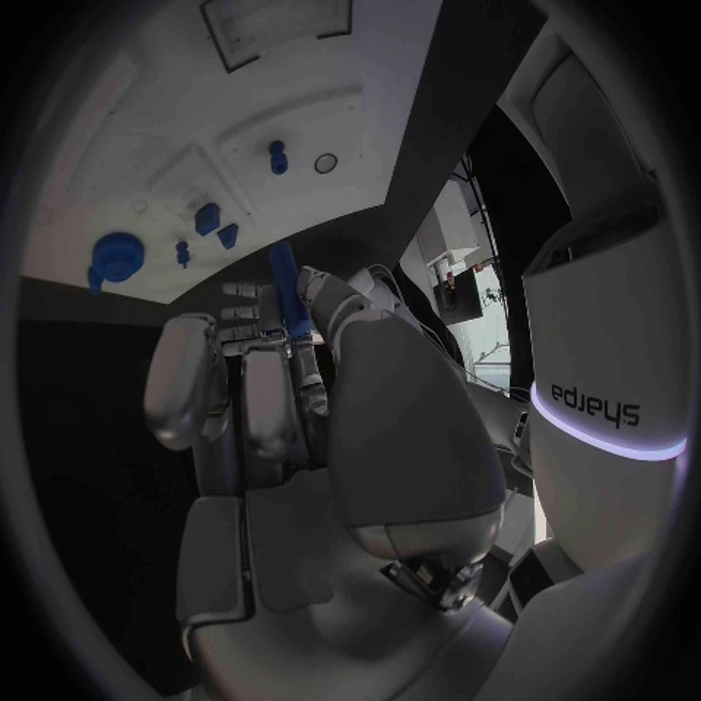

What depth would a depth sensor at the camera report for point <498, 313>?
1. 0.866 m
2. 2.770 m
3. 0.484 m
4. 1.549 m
2.
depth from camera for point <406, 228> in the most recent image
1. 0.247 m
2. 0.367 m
2.
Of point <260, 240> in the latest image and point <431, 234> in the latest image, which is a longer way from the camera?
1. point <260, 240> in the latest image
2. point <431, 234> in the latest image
2.
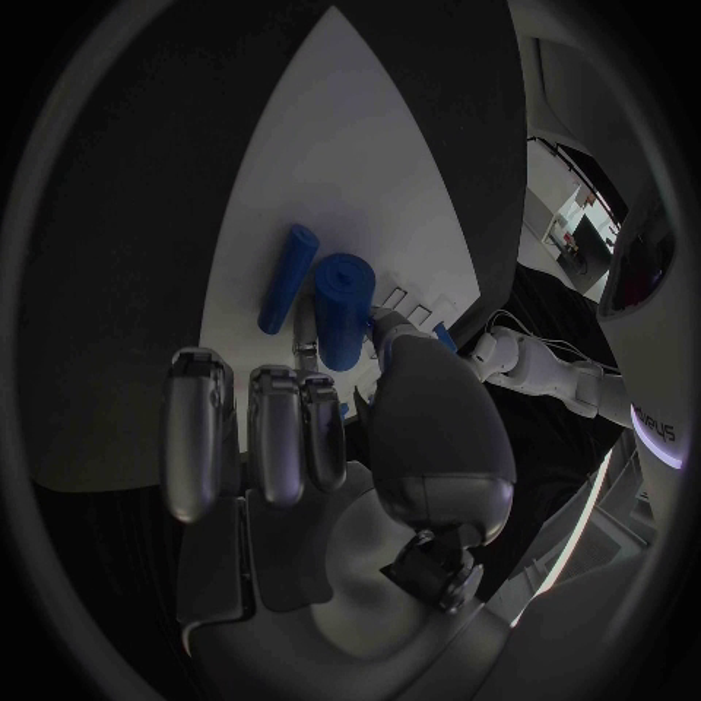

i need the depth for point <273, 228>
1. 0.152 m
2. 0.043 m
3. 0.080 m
3.
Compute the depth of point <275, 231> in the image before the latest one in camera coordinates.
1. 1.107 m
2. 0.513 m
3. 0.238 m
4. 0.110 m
3.
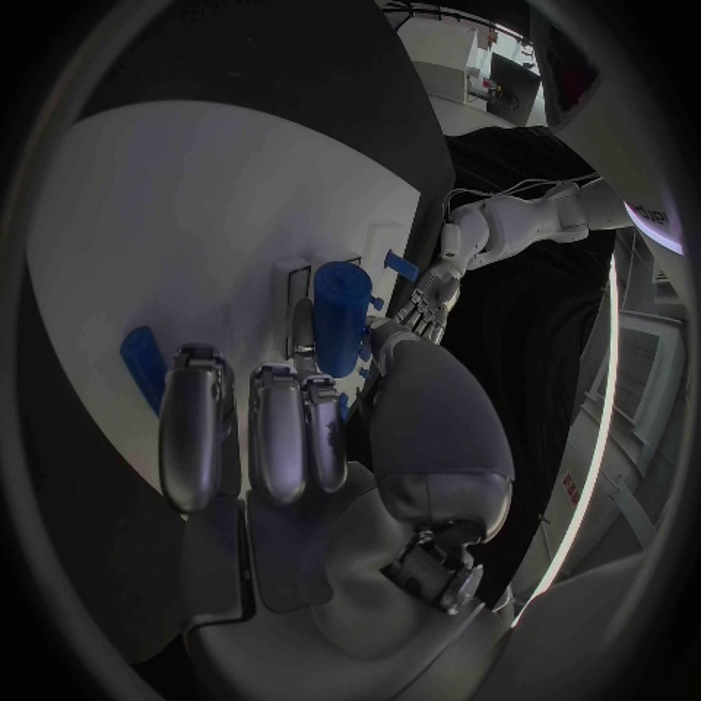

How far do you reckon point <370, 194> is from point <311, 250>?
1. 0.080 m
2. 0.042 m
1.
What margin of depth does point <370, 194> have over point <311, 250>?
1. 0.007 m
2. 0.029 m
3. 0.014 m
2.
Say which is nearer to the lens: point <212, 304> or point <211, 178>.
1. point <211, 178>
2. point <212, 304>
1.
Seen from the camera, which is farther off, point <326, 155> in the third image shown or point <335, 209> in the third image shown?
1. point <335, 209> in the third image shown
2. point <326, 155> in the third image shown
1.
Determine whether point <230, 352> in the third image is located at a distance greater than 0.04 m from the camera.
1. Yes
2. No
1.
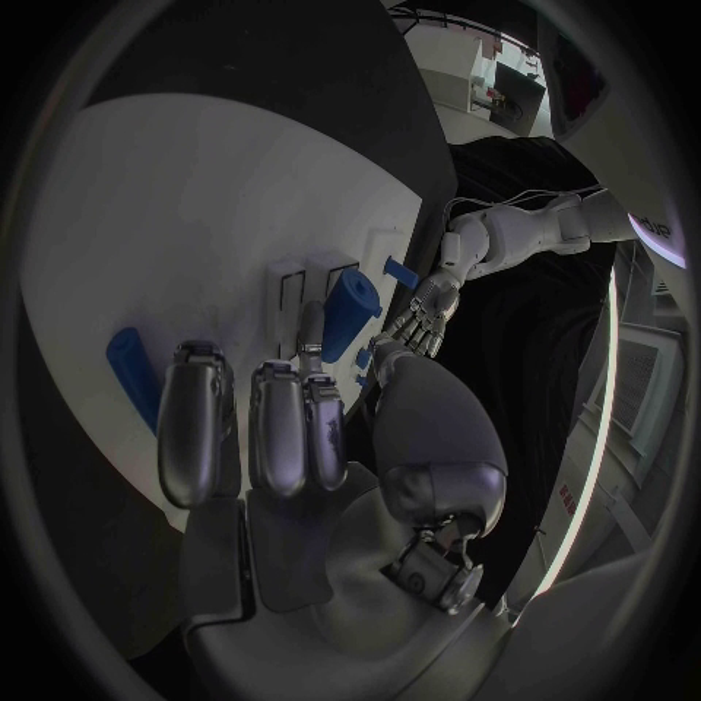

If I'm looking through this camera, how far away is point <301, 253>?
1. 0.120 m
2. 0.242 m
1.
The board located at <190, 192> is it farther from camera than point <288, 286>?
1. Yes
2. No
2.
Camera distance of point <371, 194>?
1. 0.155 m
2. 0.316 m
1.
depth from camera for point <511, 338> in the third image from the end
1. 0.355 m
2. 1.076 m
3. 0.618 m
1.
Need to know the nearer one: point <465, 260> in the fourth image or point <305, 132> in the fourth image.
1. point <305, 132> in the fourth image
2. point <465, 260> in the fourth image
1.
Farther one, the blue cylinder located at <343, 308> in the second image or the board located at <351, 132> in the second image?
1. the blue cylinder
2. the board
1.
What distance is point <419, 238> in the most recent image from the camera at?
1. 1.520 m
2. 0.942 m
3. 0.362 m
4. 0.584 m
3.
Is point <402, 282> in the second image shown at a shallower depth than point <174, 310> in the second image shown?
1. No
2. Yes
1.
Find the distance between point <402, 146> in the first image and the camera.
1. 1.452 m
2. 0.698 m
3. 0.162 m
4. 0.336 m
3.
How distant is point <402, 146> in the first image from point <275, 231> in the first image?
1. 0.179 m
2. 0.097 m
1.
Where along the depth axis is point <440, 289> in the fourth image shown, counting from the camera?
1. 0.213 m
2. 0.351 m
2.
